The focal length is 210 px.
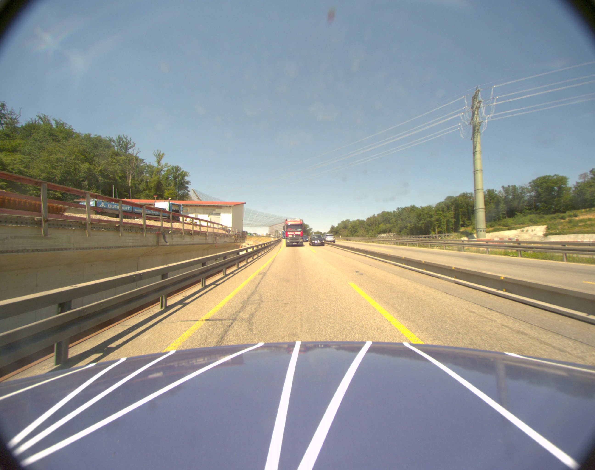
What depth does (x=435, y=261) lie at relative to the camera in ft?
38.7

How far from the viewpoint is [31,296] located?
7734mm

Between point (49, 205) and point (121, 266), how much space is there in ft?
18.1

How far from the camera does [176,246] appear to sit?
15.6 m

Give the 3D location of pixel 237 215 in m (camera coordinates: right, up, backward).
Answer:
(-10.88, 3.85, -37.32)

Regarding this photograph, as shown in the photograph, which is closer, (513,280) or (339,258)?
(513,280)

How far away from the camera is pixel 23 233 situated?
21.7 ft

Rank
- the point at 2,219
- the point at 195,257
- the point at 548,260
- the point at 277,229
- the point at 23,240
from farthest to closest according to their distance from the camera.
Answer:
the point at 277,229 > the point at 195,257 > the point at 548,260 > the point at 23,240 > the point at 2,219

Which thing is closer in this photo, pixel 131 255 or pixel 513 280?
pixel 513 280

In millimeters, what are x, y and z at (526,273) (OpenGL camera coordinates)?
(8856, -1391, -8131)

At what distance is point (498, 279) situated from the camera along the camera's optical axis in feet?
23.7

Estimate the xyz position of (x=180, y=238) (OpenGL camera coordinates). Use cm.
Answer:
(-908, -11, -1605)

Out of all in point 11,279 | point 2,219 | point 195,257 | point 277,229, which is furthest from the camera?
point 277,229

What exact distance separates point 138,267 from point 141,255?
99 centimetres

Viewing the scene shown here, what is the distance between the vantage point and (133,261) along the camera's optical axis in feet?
41.6

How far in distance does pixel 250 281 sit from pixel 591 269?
13.4 metres

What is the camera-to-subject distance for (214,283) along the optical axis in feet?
25.4

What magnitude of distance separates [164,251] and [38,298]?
6939 millimetres

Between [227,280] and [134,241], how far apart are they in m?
6.97

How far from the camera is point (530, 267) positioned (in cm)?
902

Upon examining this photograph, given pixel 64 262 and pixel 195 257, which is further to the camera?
pixel 195 257

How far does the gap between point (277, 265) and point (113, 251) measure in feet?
26.1

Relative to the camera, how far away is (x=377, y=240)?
104 feet
